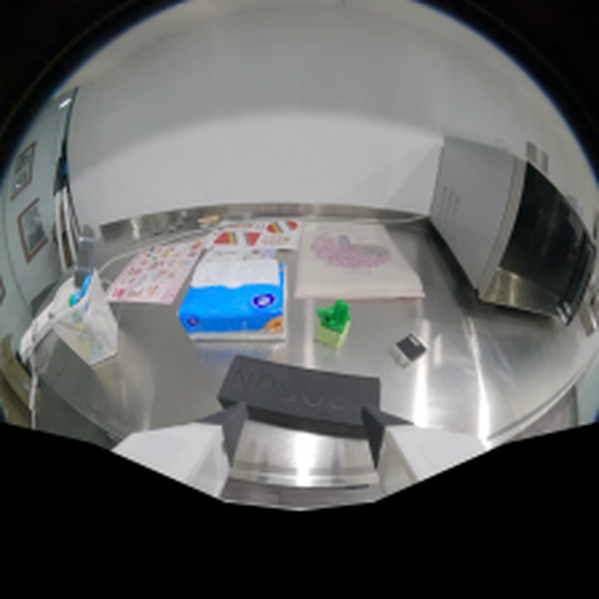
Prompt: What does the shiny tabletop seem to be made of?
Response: Brushed metal, likely stainless steel.

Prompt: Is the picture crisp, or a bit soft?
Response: A bit soft and low-resolution.

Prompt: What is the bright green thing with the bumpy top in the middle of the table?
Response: It looks like a small fake potted plant.

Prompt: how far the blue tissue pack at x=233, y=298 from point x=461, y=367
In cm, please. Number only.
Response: 31.7

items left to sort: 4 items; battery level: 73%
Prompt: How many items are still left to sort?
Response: There are 4 items left to sort.

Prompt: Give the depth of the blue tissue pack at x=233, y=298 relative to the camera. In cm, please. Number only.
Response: 27.9

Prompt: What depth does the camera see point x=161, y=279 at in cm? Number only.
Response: 39.9

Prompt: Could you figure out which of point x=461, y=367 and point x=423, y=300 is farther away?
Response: point x=423, y=300

